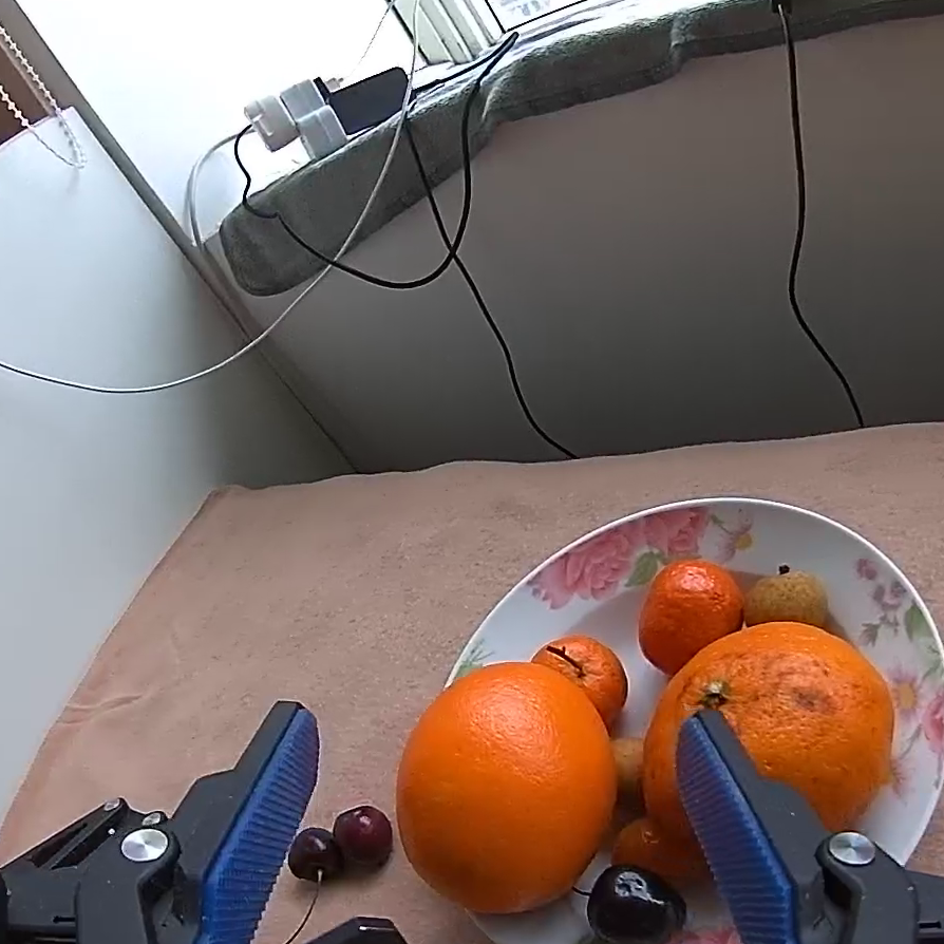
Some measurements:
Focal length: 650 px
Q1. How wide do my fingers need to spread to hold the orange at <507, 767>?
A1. 60 millimetres

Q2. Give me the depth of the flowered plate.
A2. 257 millimetres

